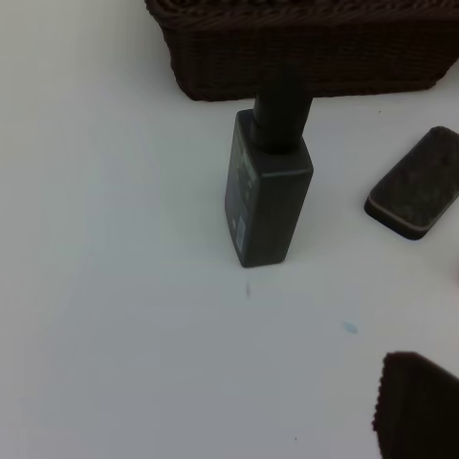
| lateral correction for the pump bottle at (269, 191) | Right: 5.9 cm. |
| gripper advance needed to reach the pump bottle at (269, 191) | 22.4 cm. |
